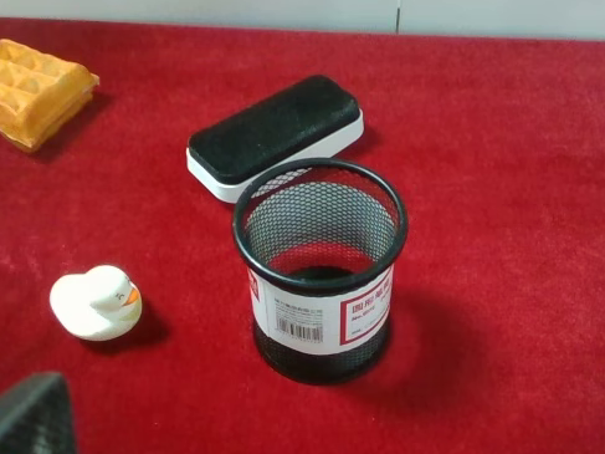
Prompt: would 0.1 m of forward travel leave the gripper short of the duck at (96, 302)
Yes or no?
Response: Yes.

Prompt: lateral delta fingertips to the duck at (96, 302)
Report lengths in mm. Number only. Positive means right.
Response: -139

